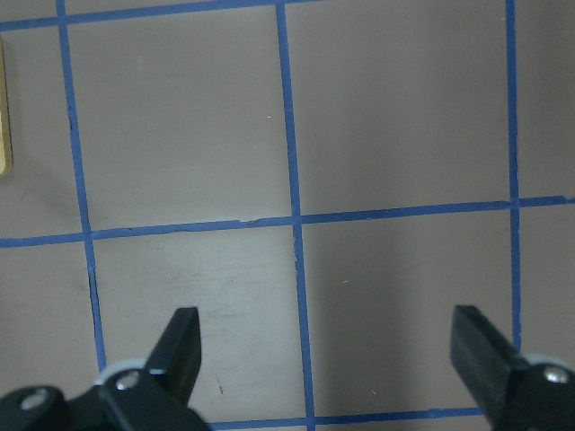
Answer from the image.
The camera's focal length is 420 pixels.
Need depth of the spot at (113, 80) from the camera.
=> 0.460m
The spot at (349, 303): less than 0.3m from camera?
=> nope
